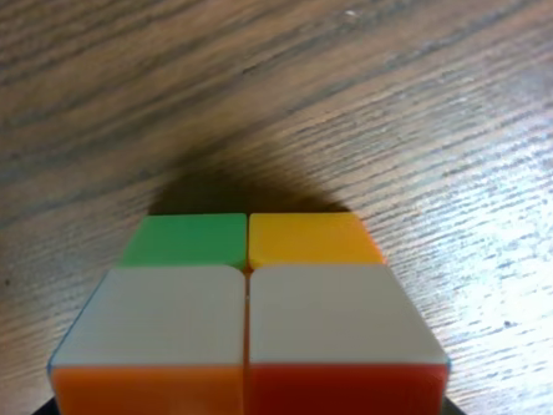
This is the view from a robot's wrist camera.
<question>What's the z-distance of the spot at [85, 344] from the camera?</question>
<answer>about 54 mm</answer>
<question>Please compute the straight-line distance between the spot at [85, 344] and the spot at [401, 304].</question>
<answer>about 48 mm</answer>
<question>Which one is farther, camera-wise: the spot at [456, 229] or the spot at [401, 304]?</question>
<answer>the spot at [456, 229]</answer>
